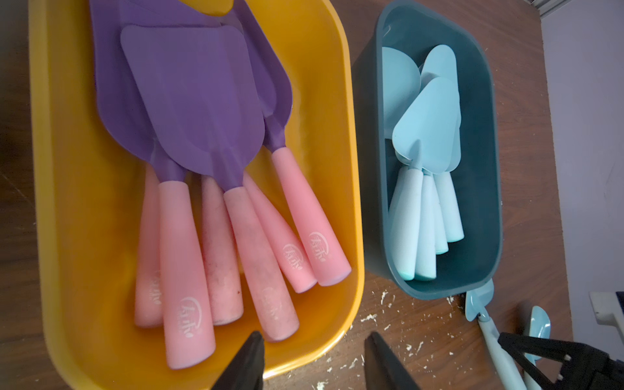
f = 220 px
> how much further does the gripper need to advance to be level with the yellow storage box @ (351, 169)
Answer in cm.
9.1
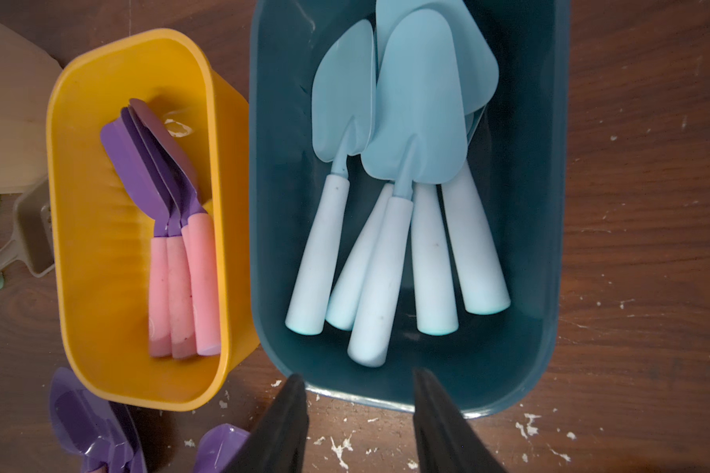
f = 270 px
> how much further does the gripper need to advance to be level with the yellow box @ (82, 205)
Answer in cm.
16.3
